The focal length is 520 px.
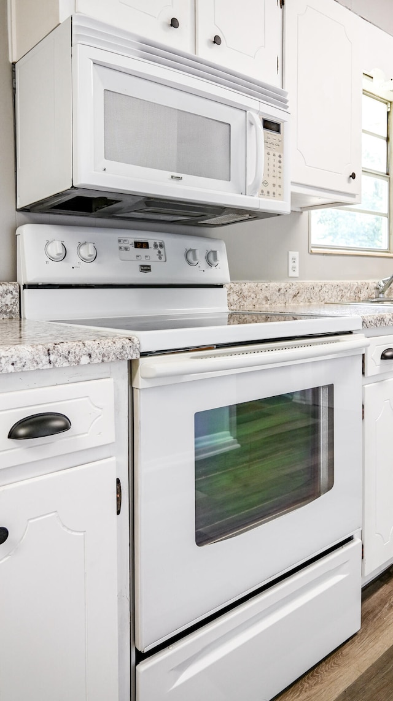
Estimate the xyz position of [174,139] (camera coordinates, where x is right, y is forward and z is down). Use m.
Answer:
(-0.06, 1.34, -0.55)

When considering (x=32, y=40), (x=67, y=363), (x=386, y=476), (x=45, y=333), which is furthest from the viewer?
(x=386, y=476)

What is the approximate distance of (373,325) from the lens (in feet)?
5.13

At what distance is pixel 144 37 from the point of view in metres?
1.24

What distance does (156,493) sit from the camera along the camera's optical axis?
98cm

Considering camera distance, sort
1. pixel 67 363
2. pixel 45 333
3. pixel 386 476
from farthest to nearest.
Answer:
pixel 386 476 → pixel 45 333 → pixel 67 363

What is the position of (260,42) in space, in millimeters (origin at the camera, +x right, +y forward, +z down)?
(201, 1618, -966)

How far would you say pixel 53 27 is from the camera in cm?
120

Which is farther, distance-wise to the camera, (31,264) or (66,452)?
(31,264)

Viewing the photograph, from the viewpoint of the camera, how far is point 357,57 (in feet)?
6.79

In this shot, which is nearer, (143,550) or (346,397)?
(143,550)

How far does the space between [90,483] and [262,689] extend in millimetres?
745

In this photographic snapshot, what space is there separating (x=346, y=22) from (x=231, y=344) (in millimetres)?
1627

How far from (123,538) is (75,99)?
0.93 metres

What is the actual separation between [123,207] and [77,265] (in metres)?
0.21

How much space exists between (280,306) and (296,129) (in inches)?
25.8

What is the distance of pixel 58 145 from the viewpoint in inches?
47.9

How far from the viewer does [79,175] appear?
1.15 metres

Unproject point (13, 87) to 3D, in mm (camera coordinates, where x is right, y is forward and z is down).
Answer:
(-503, 1419, -723)

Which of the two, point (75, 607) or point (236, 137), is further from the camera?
point (236, 137)

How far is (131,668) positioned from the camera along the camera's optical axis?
39.1 inches

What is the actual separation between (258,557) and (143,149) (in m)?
1.01

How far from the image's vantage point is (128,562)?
3.18ft
